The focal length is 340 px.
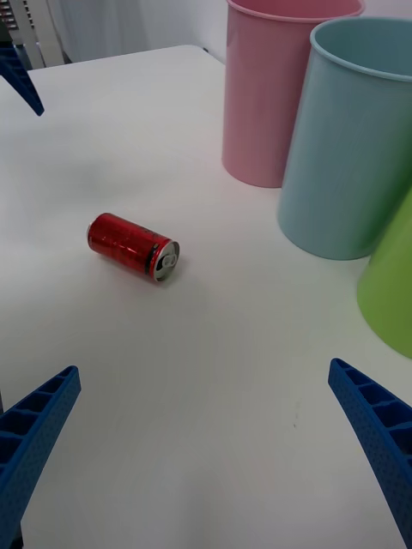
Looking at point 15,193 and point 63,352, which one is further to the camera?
point 15,193

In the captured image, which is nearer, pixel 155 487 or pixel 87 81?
pixel 155 487

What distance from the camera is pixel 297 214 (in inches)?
16.40

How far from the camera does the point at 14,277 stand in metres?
0.401

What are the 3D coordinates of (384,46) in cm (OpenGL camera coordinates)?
(20.1, 25.5, -36.8)

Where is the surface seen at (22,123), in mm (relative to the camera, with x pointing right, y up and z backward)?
(-335, 286, -622)

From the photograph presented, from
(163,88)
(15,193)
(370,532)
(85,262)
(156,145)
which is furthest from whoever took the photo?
(163,88)

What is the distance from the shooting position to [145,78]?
77.2 centimetres

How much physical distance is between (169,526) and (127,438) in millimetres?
75

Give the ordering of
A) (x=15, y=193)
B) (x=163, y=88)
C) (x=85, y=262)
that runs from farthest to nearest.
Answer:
(x=163, y=88), (x=15, y=193), (x=85, y=262)

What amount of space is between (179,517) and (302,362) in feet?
0.580

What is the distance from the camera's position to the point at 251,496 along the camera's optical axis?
0.270m

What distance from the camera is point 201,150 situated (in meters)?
0.589

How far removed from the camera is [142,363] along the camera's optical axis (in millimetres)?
338

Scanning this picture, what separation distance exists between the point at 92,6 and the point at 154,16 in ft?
1.902

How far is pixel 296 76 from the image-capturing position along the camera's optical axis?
390 millimetres

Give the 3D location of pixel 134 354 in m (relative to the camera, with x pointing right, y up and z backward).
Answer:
(-0.069, -0.079, -0.343)

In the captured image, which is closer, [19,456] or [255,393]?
[19,456]

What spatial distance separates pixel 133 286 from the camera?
1.311 feet

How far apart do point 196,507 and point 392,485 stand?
213 millimetres

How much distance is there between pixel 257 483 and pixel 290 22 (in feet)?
1.437

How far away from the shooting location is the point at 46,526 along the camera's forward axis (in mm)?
256

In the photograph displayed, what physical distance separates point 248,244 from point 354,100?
207 millimetres
